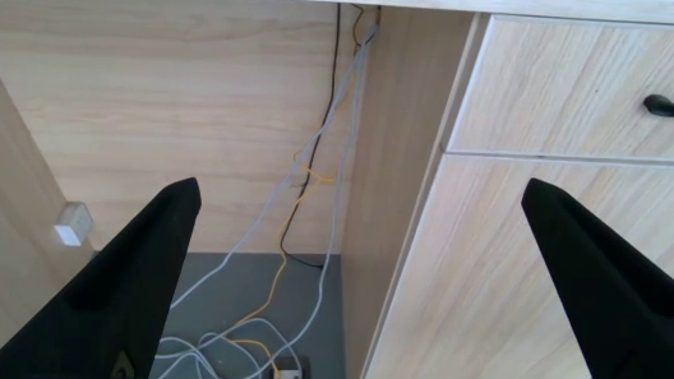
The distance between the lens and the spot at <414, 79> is 48.1 centimeters.
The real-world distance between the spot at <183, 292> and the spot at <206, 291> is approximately 6.5 centimeters.
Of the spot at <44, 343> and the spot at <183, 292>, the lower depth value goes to the spot at <44, 343>.
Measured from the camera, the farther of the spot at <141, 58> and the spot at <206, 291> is the spot at <206, 291>.
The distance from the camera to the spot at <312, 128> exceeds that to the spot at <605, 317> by 83.2 centimeters.
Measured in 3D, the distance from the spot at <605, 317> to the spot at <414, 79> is 41.8 centimeters.
